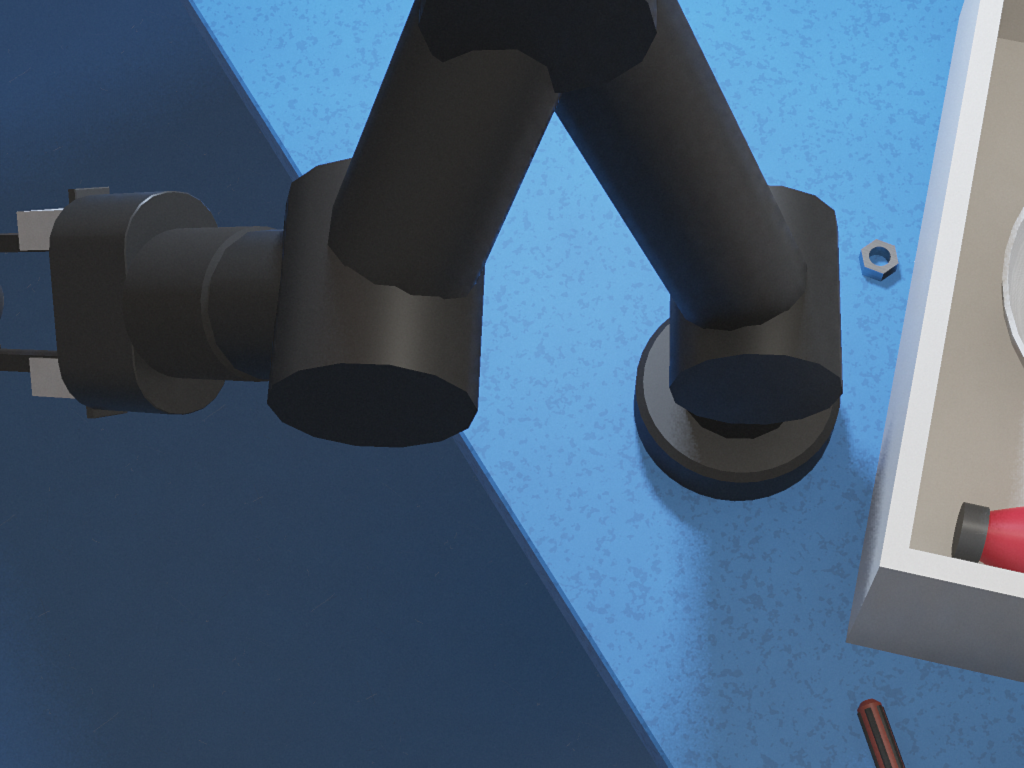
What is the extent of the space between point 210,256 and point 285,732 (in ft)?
3.607

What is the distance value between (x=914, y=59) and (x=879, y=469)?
27.3cm

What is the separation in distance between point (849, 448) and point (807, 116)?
0.211m

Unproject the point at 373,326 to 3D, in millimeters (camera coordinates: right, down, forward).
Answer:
(-53, -22, 790)

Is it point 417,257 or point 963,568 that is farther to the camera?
point 963,568

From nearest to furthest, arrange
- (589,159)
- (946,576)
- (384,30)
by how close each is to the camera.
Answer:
(589,159)
(946,576)
(384,30)

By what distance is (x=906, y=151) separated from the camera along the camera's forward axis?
47.28 inches

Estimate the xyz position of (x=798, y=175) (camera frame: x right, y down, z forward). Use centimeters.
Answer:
(16.5, -12.0, 119.5)

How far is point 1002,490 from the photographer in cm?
111.0

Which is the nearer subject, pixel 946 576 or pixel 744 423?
pixel 946 576

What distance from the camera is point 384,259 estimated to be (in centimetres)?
79.2

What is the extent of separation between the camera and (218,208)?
6.982 feet

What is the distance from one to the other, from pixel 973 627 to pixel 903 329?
19.9 centimetres

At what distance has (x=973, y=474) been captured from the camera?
1114mm

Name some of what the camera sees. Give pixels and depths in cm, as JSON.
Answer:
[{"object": "nut", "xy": [883, 252], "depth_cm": 116.8}]

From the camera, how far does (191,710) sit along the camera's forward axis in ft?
6.267

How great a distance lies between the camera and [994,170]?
1.192 meters

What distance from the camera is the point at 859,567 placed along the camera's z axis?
3.588 feet
